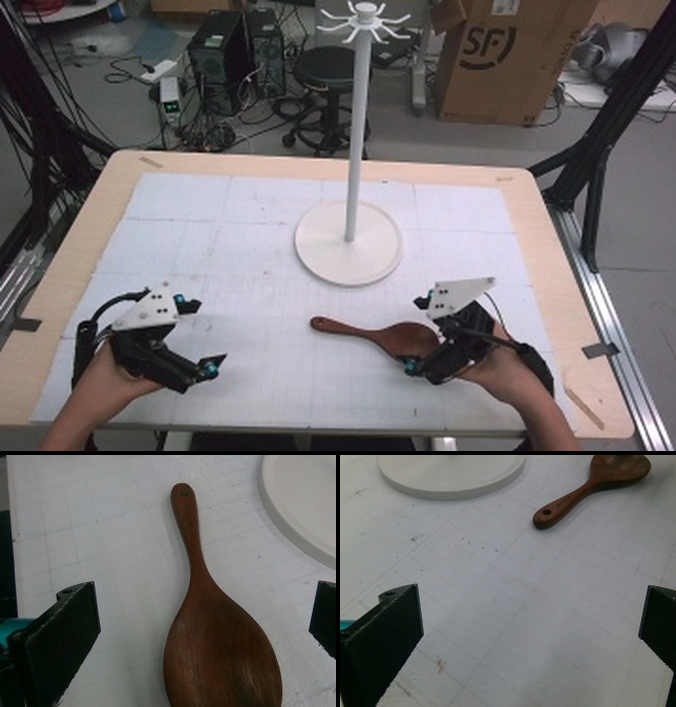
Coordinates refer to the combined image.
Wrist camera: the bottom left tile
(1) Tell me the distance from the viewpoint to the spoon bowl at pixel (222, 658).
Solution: 145 millimeters
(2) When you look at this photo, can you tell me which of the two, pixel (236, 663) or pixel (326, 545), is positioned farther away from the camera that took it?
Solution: Pixel (326, 545)
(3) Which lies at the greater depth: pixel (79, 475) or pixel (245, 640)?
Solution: Pixel (79, 475)
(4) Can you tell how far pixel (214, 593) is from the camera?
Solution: 166 millimeters
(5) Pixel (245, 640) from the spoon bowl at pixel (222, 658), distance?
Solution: 20 millimeters
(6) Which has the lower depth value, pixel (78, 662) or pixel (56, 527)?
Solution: Pixel (78, 662)
